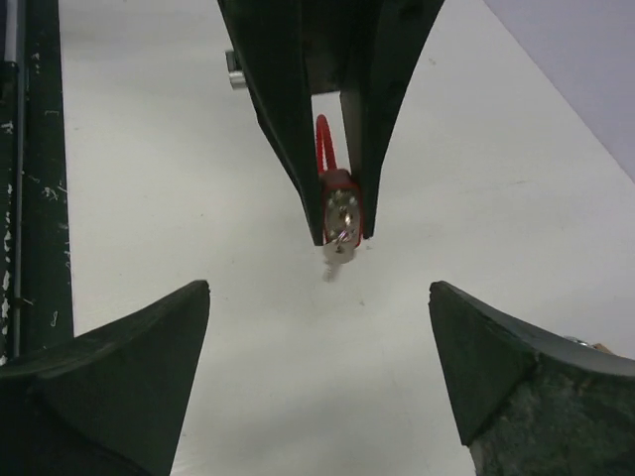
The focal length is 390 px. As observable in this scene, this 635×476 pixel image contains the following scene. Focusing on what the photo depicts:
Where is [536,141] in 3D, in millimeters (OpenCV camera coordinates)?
(305, -144, 545)

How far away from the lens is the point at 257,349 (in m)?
0.322

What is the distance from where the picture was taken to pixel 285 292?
35.3 centimetres

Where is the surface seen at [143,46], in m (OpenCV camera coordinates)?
(-0.220, -0.244, 0.476)

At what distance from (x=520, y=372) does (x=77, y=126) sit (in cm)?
45.5

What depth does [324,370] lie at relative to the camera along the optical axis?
32.5 cm

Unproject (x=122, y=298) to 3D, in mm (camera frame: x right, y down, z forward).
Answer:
(-164, 47, 320)

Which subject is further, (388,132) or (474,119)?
(474,119)

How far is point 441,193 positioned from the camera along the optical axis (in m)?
0.455

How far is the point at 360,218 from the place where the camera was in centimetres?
18.2

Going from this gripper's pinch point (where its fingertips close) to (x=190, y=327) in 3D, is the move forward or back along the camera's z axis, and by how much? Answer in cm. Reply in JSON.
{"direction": "back", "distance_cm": 2.0}

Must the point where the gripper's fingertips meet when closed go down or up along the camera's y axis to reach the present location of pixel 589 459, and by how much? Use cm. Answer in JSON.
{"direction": "down", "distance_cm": 1.8}

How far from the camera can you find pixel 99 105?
0.416m

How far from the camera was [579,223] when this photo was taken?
1.572 ft

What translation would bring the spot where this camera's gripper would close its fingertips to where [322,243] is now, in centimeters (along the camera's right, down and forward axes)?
(0.2, -1.8, 4.5)

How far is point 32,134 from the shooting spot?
0.384m

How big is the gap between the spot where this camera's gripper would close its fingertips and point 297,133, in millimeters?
62

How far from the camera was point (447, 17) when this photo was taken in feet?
2.206

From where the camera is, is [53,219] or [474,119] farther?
[474,119]

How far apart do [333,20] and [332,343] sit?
0.858 feet

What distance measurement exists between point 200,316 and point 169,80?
40.6cm

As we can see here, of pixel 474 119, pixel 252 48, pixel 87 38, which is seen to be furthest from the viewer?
pixel 474 119

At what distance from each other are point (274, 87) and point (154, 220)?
0.269 meters

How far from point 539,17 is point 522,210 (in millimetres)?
388

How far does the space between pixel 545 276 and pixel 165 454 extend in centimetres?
43.0

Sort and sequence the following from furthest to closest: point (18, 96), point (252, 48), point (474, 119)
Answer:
1. point (474, 119)
2. point (18, 96)
3. point (252, 48)

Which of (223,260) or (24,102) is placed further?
(24,102)
